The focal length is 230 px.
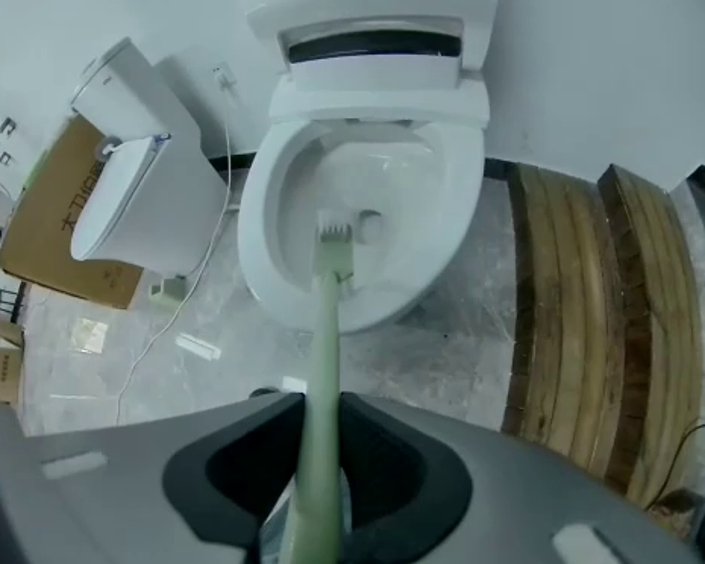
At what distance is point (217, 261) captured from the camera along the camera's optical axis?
780 mm

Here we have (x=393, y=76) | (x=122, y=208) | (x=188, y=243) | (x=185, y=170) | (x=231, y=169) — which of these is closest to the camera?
(x=393, y=76)

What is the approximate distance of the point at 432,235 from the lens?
0.897ft

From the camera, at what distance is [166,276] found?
752mm

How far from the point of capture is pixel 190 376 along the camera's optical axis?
646 mm

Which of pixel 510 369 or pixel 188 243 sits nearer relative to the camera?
pixel 510 369

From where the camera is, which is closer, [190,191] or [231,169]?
[190,191]

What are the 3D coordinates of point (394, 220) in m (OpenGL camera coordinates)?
(0.098, 0.139, -0.512)

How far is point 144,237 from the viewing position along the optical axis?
0.526 metres

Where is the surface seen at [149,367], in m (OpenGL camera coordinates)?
(-0.799, -0.349, -0.672)

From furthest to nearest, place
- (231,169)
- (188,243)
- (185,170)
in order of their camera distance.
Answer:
(231,169), (188,243), (185,170)

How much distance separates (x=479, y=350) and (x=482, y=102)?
1.879ft

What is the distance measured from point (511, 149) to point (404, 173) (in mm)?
463

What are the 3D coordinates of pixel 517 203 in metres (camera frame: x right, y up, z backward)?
(0.539, 0.248, -0.648)

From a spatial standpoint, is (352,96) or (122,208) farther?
(122,208)

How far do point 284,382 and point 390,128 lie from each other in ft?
2.268

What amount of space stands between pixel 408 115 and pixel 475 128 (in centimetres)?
11.4

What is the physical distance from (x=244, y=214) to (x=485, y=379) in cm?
68.8

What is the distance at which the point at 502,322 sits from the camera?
597 millimetres

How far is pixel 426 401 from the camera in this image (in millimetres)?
561

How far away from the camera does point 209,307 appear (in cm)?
72.3

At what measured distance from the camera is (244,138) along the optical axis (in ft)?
2.446

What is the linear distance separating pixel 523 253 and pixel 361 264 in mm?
496
